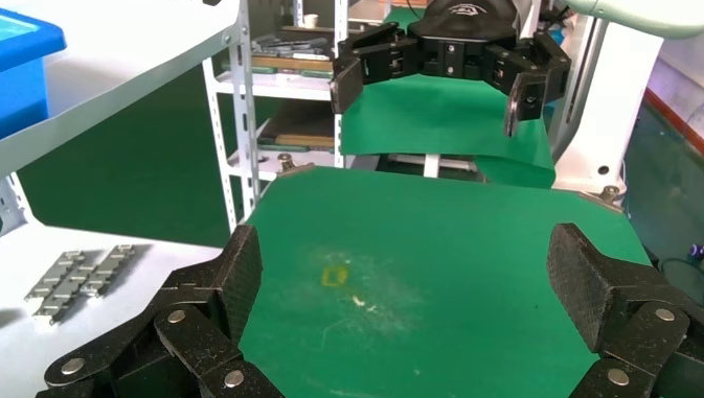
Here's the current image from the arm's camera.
the surface at (268, 165) camera depth - 1.6 m
the surface at (701, 61) depth estimate - 3.0 m
the surface at (116, 381) depth value - 0.1 m
greater camera distance (the surface at (135, 210), the surface at (623, 255)) - The surface at (135, 210)
measured depth of the surface at (590, 46) - 1.5 m
depth at the surface at (319, 381) - 0.4 m
distance the surface at (116, 381) to the surface at (590, 46) - 1.8 m
